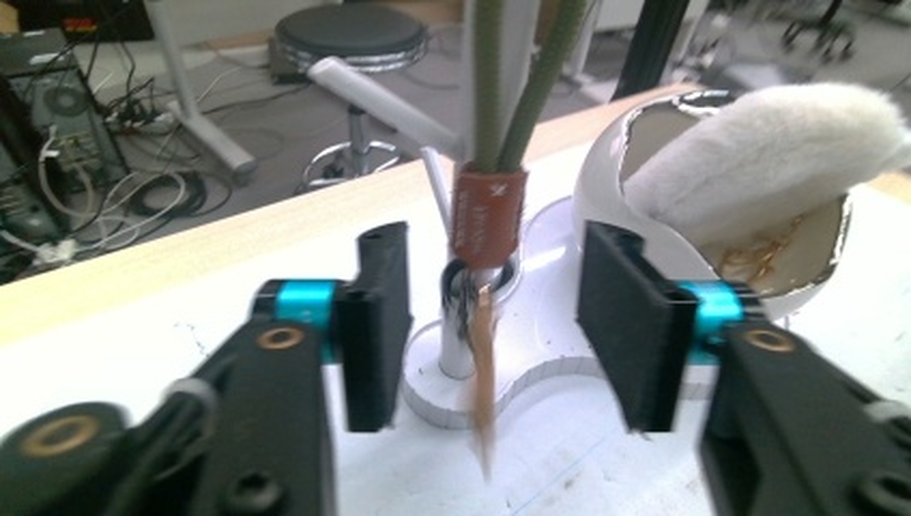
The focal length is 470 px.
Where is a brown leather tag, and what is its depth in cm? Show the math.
Location: (488, 216)
Opposite edges: (452, 217), (518, 221)
Size in pixels = √((518 − 452)² + (221 − 217)²) = 66 px
Real size ≈ 2.2 cm
Distance = focal length × real size ÷ size in pixels = 470 × 2.2 ÷ 66 = 15.7 cm
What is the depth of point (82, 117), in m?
1.247
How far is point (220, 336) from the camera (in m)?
0.254
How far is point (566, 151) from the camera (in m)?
0.431
